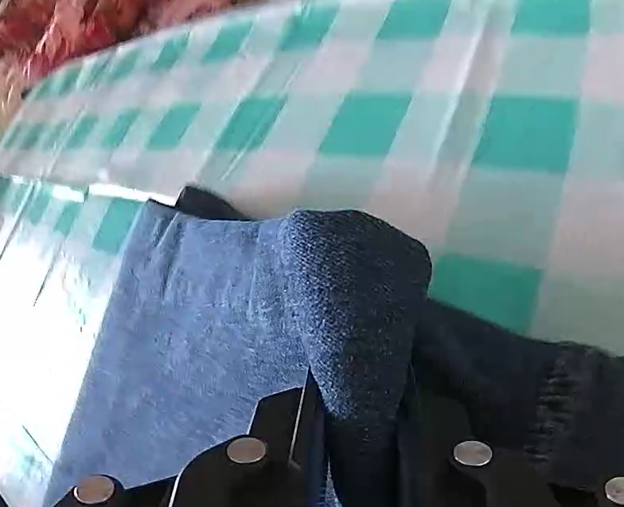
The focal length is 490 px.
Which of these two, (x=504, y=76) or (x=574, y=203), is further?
(x=504, y=76)

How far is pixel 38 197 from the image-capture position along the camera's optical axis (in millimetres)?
591

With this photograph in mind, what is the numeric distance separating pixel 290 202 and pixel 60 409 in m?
0.264

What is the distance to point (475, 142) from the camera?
0.897 ft

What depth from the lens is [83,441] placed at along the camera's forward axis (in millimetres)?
319

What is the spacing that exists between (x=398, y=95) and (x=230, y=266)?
16.6cm

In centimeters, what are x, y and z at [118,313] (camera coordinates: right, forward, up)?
(-14.7, 35.0, -4.6)

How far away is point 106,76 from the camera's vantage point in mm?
661

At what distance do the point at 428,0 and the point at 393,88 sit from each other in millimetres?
102

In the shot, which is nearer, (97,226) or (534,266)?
(534,266)

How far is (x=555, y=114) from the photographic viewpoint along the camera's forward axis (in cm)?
25.2

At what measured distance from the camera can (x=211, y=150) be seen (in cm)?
40.9

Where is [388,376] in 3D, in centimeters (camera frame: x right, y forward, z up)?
(1.5, 9.8, -2.5)

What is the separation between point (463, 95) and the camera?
294 millimetres

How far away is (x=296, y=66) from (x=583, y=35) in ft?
0.780

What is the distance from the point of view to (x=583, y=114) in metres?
0.243

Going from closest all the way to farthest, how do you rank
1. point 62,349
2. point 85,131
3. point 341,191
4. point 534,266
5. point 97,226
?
point 534,266 → point 341,191 → point 62,349 → point 97,226 → point 85,131

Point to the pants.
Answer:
(229,313)
